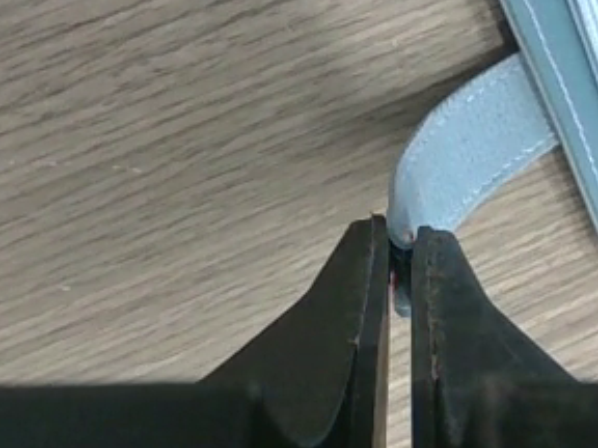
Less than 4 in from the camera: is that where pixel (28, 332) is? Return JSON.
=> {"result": false}
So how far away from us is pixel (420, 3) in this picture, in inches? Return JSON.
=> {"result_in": 6.2}
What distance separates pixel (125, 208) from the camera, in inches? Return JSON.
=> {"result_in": 6.5}
